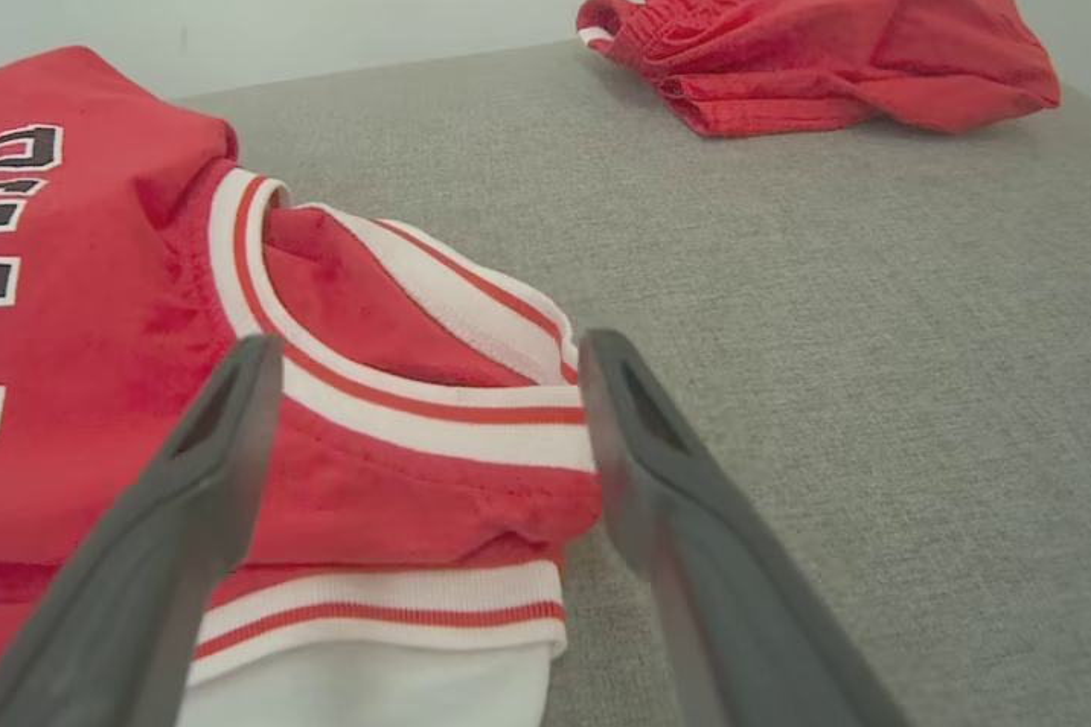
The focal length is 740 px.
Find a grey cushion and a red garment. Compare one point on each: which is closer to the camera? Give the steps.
Grey cushion: at (1047, 378), depth ≈ 18.9 cm
Red garment: at (783, 38), depth ≈ 28.6 cm
Comparison: 18.9 < 28.6
Closer to the camera: grey cushion
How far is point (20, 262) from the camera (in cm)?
18.8
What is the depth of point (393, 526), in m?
0.152
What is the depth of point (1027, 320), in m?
0.205
